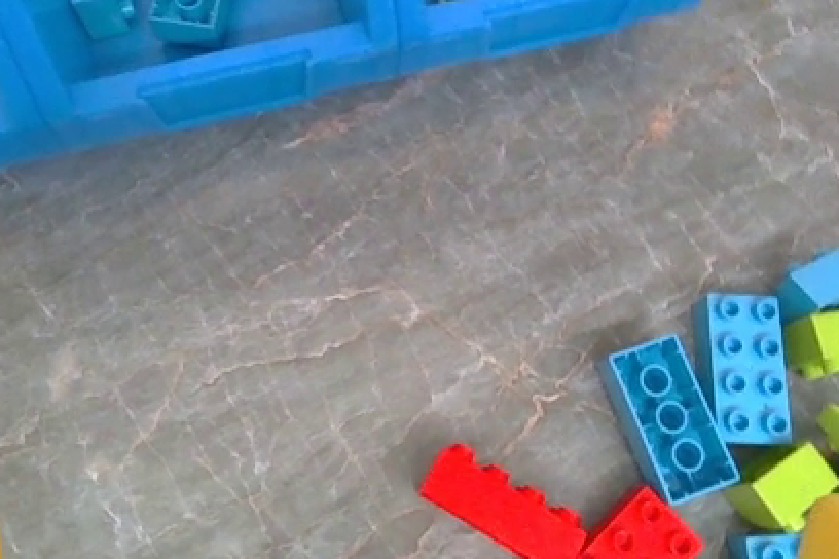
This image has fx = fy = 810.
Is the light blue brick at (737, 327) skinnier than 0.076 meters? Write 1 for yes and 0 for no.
1

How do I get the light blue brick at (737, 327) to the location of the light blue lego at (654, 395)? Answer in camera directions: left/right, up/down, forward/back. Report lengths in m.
Left: 0.041 meters; down: 0.026 meters; back: 0.014 meters.

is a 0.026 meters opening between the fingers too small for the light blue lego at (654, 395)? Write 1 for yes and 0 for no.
1

